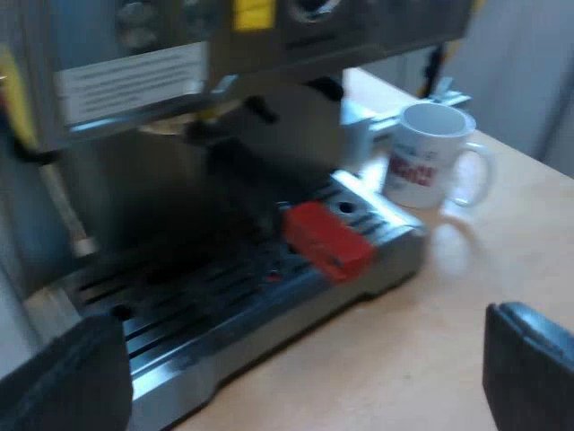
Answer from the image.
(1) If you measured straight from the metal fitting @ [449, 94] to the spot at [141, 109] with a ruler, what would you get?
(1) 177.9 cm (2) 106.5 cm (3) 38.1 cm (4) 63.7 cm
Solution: 4
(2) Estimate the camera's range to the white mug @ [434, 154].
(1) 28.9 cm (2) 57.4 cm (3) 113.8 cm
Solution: 2
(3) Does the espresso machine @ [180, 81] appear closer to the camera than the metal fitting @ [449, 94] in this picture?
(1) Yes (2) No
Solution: 1
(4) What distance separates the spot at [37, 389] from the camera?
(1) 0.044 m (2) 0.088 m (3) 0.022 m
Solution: 2
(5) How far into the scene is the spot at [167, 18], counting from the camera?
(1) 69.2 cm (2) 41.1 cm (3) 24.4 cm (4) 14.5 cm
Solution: 3
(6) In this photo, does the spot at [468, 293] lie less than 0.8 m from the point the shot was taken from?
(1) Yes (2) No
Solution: 1
